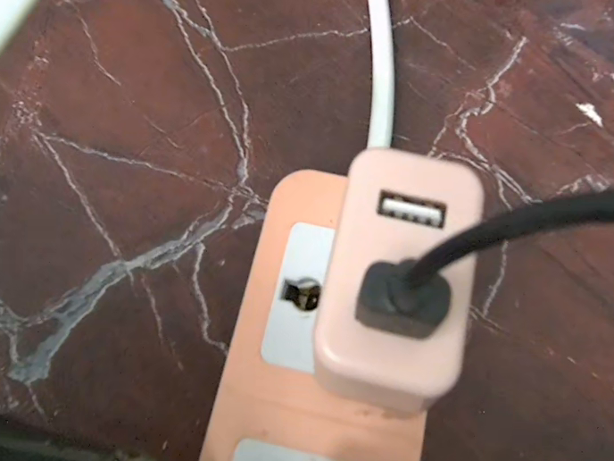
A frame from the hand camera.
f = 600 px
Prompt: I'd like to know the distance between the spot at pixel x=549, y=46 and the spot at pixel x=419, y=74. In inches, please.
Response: Roughly 2in in a straight line.

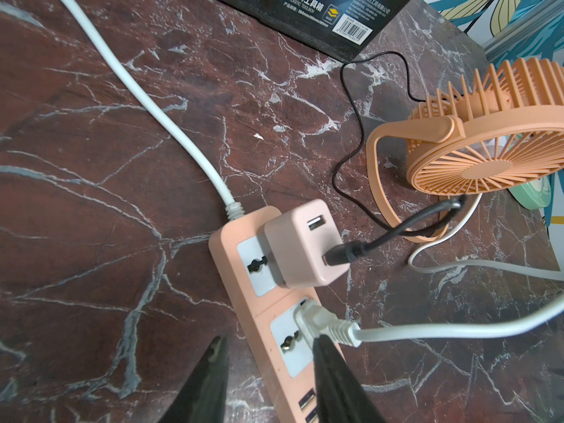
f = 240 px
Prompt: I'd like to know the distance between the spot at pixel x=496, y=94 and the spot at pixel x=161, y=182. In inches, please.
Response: Roughly 11in in a straight line.

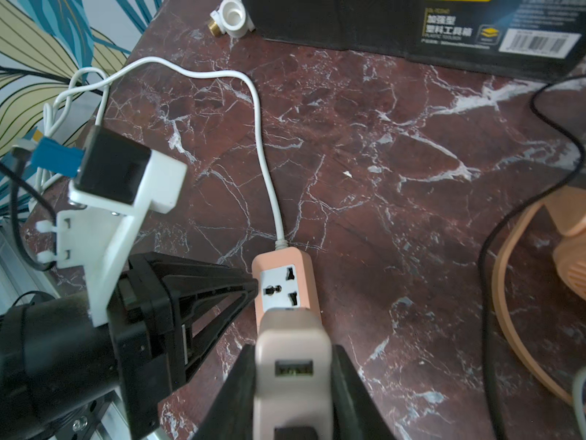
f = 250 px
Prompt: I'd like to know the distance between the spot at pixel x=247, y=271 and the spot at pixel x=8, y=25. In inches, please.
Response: Roughly 20in in a straight line.

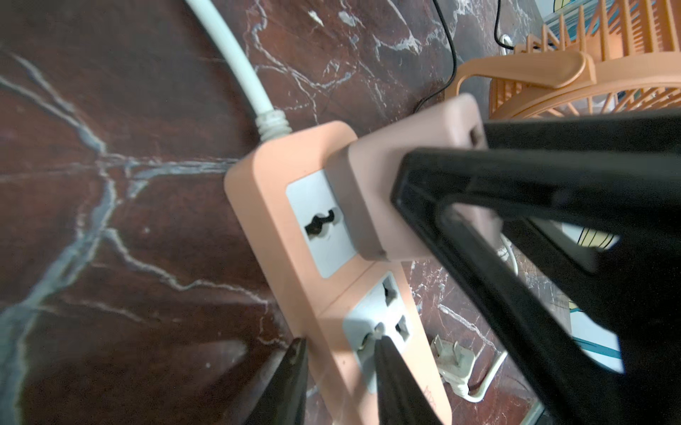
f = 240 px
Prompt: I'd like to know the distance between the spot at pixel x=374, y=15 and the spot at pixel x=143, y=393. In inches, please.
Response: Roughly 9in in a straight line.

